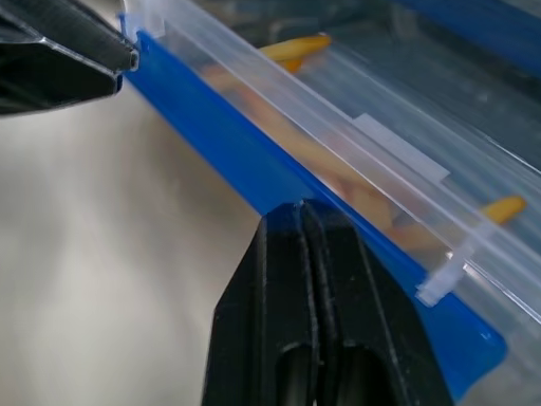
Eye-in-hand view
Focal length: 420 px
Is the container at <400, 122> in front of the spot at pixel <456, 325>, as seen from the camera? No
Is the spot at pixel <72, 53> in front of the spot at pixel <353, 274>, as seen from the camera? No
Is the spot at pixel <322, 227> in front of the spot at pixel <88, 398>, as seen from the camera? Yes
Is the spot at pixel <133, 21> in front of the spot at pixel <256, 163>, as seen from the camera? No
Can you measure the container at <400, 122> to the spot at pixel <88, 398> in inches? Leave out the unit. 6.8
